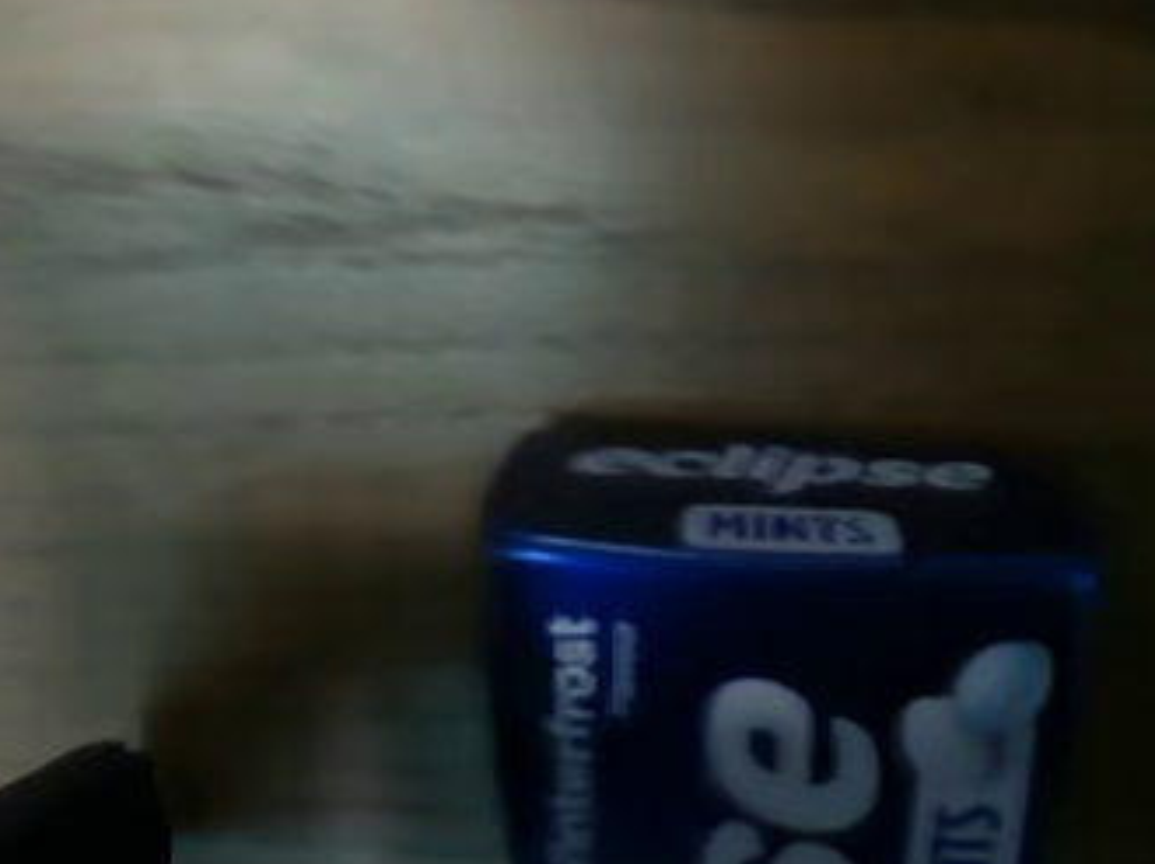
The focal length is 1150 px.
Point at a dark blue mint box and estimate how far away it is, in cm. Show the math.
Pixel: (792, 603)
Opposite edges: (495, 722), (1072, 722)
Size in the image = 1072 - 495 = 577 px
True size ≈ 3.8 cm
Depth = focal length * true size / size in the image = 1150 * 3.8 / 577 = 7.6 cm
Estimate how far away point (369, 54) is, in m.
0.081
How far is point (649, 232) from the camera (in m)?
0.084
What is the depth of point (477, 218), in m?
0.084
